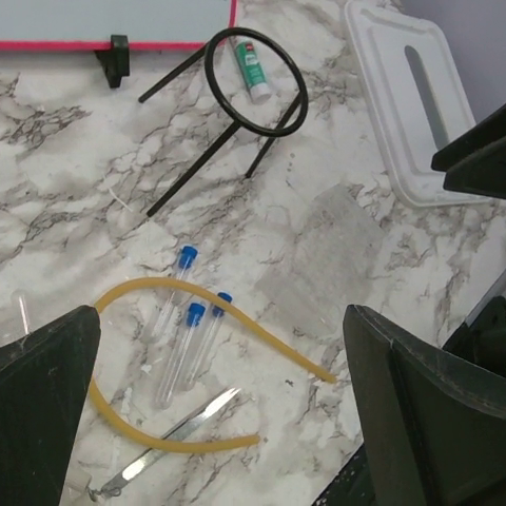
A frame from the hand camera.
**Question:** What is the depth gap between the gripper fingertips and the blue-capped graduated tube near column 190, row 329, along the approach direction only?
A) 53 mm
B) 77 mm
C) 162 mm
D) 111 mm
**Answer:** D

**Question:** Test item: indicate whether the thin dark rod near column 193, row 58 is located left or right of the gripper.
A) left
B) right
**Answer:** A

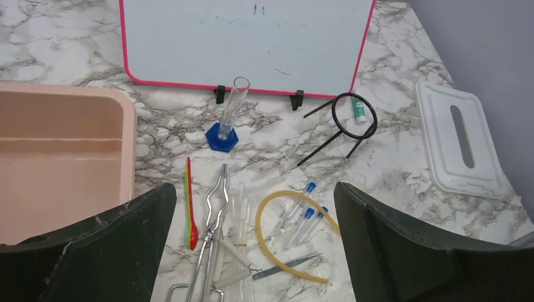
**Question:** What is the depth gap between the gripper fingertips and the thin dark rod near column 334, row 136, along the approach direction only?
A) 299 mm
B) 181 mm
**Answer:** A

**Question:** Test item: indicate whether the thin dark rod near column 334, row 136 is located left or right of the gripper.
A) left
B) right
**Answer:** B

